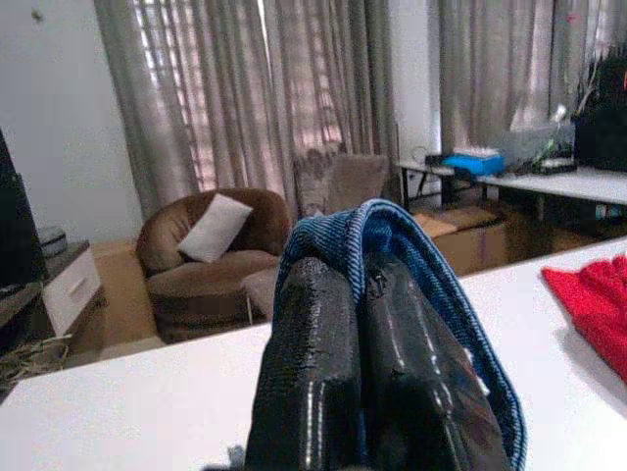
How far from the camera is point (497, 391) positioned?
89 millimetres

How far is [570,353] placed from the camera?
0.49 m

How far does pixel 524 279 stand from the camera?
0.70m

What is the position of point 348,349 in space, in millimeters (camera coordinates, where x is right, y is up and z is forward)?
(5, -18, 61)

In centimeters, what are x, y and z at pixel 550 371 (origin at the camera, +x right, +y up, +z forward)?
(28.0, -16.2, 46.5)

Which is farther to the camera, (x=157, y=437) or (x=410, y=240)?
(x=157, y=437)

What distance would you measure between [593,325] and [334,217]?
1.757 ft

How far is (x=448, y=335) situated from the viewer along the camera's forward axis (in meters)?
0.07

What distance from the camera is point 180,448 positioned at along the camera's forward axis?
0.42 m

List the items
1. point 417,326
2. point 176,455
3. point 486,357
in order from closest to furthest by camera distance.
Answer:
point 417,326 < point 486,357 < point 176,455

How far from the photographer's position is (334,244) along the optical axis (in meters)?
0.08

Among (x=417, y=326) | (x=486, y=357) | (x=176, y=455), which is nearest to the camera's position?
(x=417, y=326)

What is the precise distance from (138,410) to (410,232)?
0.52 meters

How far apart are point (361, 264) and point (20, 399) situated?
67.6cm

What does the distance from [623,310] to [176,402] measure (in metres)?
0.61

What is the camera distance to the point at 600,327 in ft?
1.55

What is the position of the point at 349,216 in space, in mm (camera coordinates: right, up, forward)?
(8, 4, 87)

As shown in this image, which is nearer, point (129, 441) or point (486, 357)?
point (486, 357)

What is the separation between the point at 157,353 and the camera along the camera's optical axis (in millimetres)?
619

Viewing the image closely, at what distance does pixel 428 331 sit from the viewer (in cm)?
6.5

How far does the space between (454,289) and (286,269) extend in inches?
1.63

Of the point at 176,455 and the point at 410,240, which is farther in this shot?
the point at 176,455

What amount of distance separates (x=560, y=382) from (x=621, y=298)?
0.686 ft
